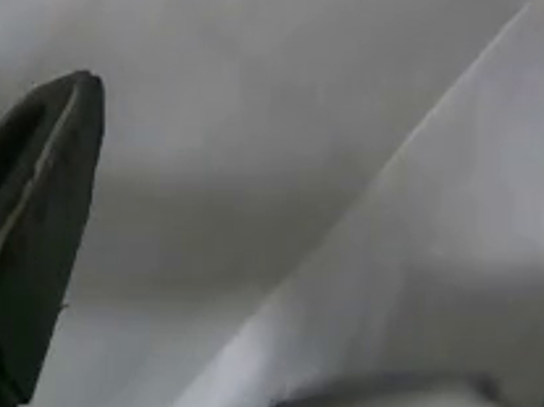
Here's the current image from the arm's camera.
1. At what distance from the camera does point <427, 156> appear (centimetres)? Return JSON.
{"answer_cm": 90.2}
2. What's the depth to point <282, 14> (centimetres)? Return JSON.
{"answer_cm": 72.3}
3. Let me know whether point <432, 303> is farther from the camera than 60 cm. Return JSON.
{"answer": true}
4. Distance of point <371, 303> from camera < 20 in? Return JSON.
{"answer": false}
